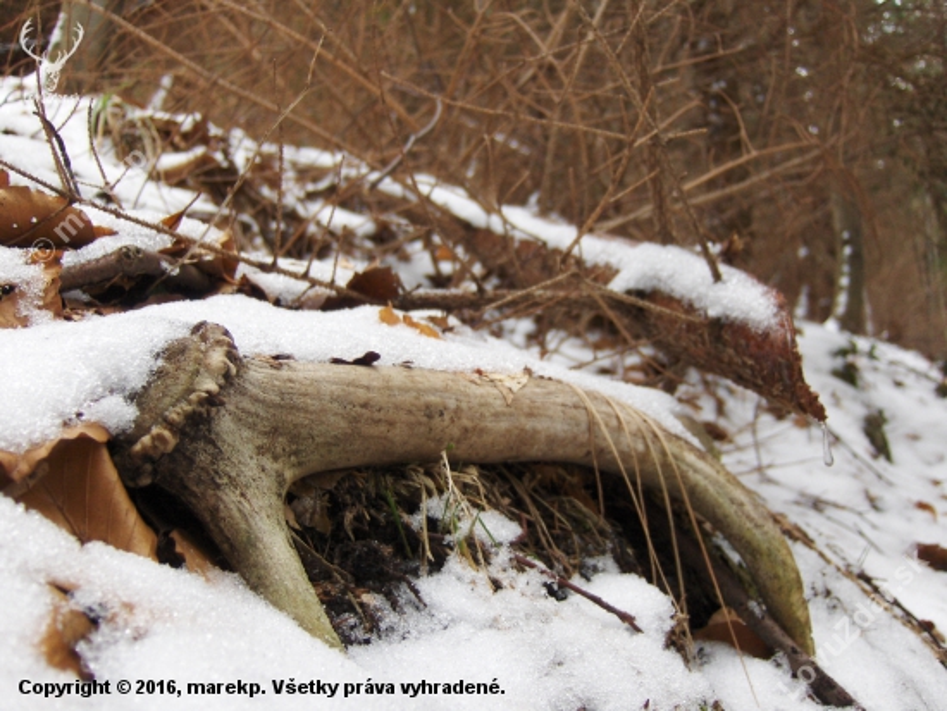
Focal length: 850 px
<question>Tell me if the deer antler near 400,422 is nearer to the camera than 0.45 m.</question>
<answer>Yes</answer>
<question>Tell me how far into the scene the curled dry leaf near 88,496 sits, measured from the camera.</question>
<answer>0.250 m</answer>
<question>Please report how much more distance separates the camera from the spot at pixel 613,488 than from the spot at pixel 4,543.</question>
<answer>0.187 m</answer>
<question>Tell me how far into the scene the spot at pixel 699,312 sits, measured from the camera.</question>
<answer>0.461 m</answer>
<question>Tell me the distance from the camera to the spot at pixel 433,408.</question>
<answer>0.334 m</answer>
<question>How much distance lies between the deer antler near 400,422 and the curled dry leaf near 88,496, point to point?</question>
<answer>0.114 m</answer>
<question>The spot at pixel 433,408 is how far from the spot at pixel 613,488?</question>
<answer>0.126 m</answer>
